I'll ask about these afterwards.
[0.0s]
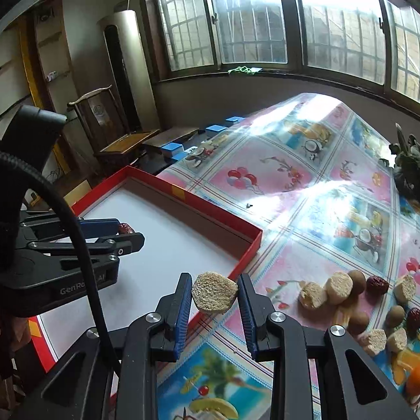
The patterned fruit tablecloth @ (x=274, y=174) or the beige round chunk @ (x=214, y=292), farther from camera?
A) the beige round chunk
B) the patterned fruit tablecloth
B) the patterned fruit tablecloth
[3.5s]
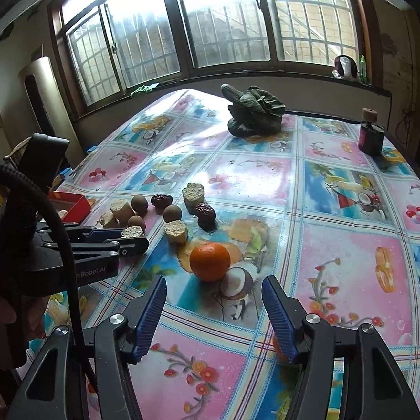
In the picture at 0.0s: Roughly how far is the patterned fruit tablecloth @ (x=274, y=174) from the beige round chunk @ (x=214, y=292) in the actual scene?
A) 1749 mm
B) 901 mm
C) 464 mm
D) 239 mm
D) 239 mm
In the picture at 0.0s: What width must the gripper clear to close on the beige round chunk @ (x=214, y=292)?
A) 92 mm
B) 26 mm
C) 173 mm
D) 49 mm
B) 26 mm
